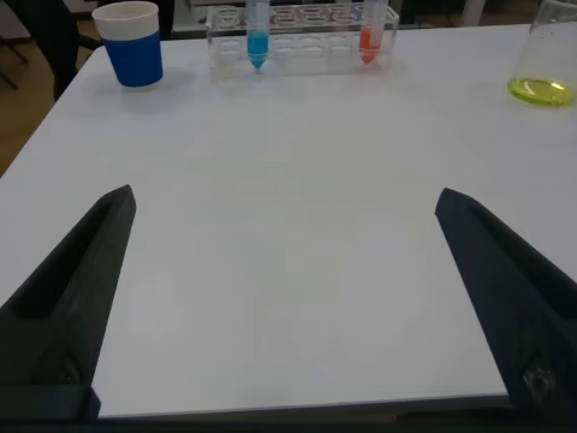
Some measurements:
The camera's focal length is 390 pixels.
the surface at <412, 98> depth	48.2 centimetres
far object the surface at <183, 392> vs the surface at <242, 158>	the surface at <242, 158>
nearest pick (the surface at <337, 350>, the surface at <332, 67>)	the surface at <337, 350>
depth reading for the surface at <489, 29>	64.8 centimetres
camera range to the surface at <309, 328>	25.2 centimetres
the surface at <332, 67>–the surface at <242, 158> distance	22.5 centimetres
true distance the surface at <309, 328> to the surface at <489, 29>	62.6 centimetres
